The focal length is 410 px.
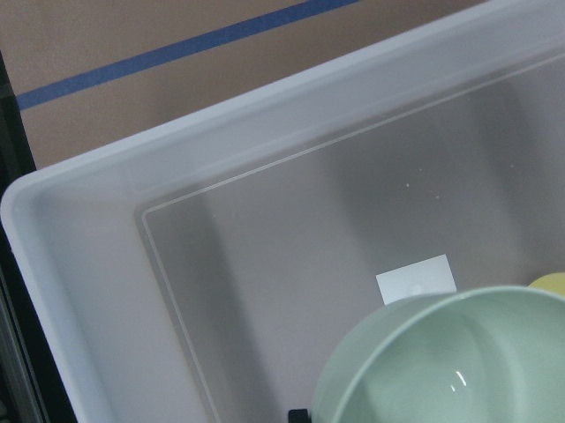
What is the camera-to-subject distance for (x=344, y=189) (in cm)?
25.2

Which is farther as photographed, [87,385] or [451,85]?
[451,85]

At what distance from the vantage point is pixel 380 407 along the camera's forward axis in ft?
0.592

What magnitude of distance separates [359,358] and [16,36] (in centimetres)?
27.6

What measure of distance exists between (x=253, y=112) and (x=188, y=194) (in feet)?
0.340

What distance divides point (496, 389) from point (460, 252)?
8.9 cm

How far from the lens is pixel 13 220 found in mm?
152

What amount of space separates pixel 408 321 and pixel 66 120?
23.0cm

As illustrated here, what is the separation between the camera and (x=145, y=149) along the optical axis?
16.1 centimetres

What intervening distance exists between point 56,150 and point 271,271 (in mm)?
154

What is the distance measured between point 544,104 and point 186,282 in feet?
0.803

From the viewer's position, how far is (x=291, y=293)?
25.3cm

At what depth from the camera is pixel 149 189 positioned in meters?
0.253

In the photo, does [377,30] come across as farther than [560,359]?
Yes

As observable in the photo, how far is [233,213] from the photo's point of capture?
0.831ft

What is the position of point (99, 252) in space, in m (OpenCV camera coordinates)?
(-0.113, 0.024, 0.254)

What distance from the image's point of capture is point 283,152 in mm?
252

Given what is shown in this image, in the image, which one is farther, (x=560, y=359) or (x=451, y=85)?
(x=451, y=85)

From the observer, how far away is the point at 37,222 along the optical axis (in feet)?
0.557

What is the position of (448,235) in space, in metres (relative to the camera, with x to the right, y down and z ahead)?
(0.101, 0.013, 0.251)

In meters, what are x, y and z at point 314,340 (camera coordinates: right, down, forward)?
(0.020, 0.078, 0.253)
